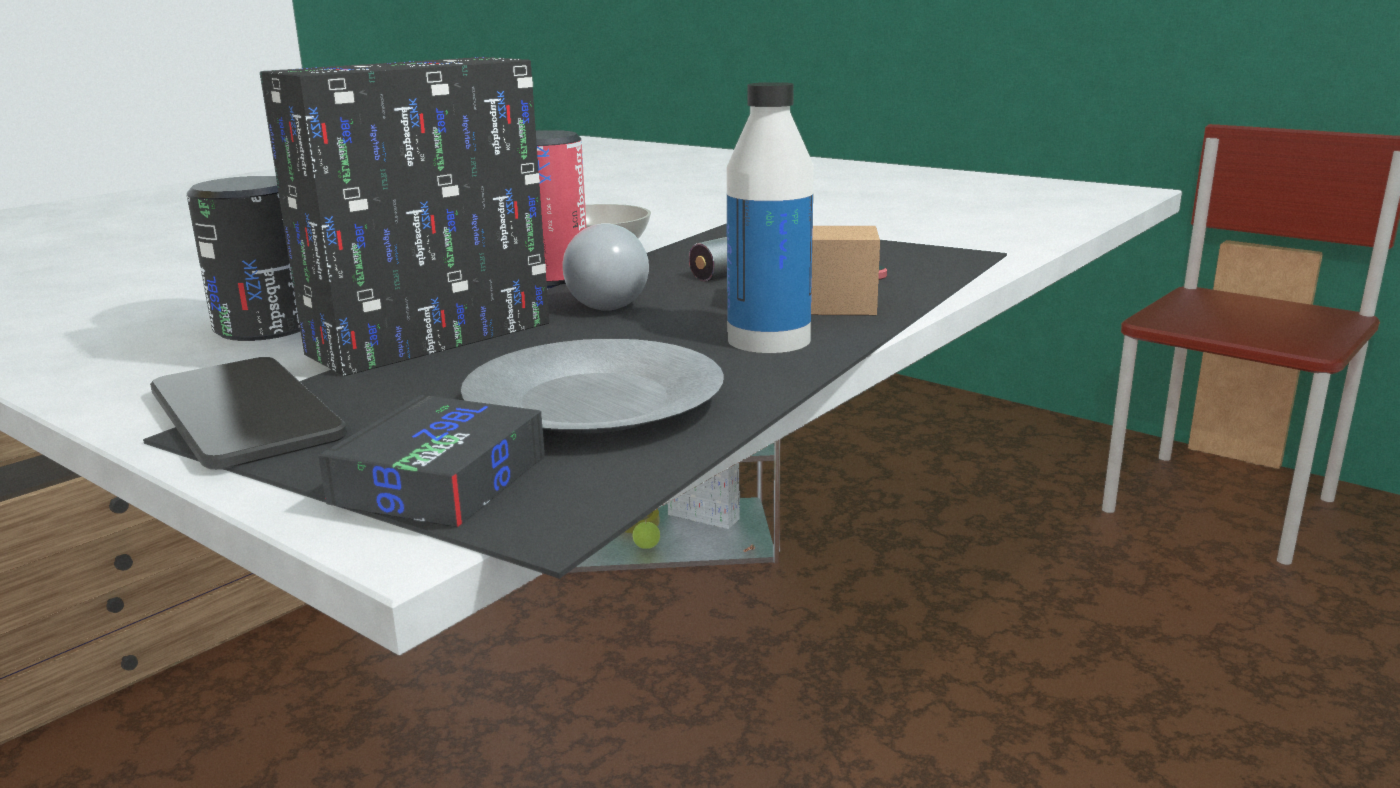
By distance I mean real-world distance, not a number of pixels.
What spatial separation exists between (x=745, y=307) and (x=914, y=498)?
1.954 meters

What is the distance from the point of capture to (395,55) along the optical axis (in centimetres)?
470.5

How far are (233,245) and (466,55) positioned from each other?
12.819 feet

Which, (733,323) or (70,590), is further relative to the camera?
(70,590)

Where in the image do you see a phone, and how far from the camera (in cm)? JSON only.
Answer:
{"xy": [245, 412], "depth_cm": 61.7}

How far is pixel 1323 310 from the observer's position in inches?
95.08

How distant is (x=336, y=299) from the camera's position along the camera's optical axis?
679 mm

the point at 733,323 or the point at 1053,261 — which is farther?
the point at 1053,261

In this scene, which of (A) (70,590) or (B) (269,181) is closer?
(B) (269,181)

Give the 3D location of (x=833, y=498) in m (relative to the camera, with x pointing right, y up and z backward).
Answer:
(0.326, -0.255, -2.594)

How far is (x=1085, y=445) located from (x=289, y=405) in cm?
258.2

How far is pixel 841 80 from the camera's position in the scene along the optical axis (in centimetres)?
325.2

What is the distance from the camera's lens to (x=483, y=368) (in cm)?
66.0

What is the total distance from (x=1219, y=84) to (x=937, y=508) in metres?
1.232

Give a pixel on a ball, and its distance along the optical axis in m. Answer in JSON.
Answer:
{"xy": [605, 267], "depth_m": 0.789}

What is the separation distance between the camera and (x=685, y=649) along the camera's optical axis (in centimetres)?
201.2

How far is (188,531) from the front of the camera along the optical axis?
1.807ft

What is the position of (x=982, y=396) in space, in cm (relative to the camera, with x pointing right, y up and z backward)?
(85.5, -0.8, -321.7)

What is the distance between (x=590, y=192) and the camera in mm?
1335
